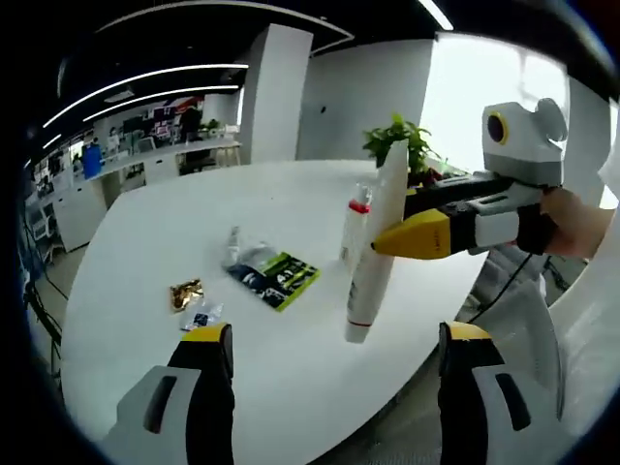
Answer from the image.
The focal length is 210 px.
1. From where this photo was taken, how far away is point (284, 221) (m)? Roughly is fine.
About 0.53 m
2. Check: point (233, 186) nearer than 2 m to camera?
Yep
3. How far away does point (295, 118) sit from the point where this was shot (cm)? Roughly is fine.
About 257 cm
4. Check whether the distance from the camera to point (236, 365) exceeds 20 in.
Nope
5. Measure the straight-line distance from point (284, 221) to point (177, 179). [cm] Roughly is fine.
About 74 cm
